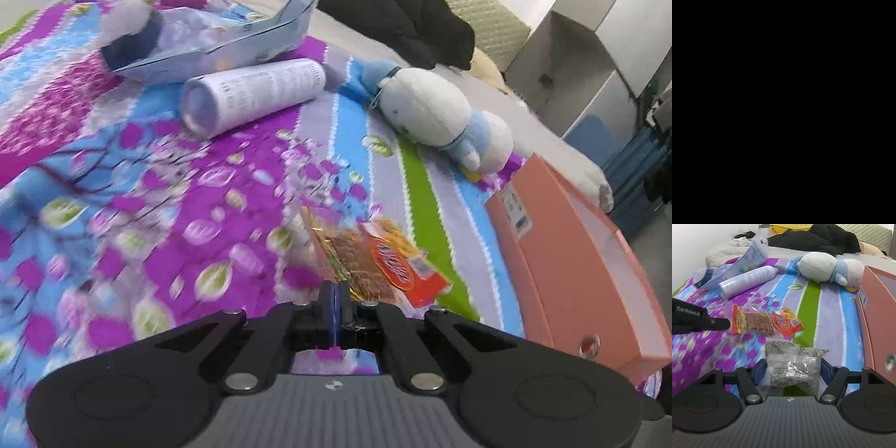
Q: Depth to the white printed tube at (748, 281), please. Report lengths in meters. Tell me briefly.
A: About 0.358 m.
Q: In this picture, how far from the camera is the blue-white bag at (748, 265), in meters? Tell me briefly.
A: Around 0.360 m.
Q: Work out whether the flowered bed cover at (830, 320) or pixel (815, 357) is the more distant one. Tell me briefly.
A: That's the flowered bed cover at (830, 320).
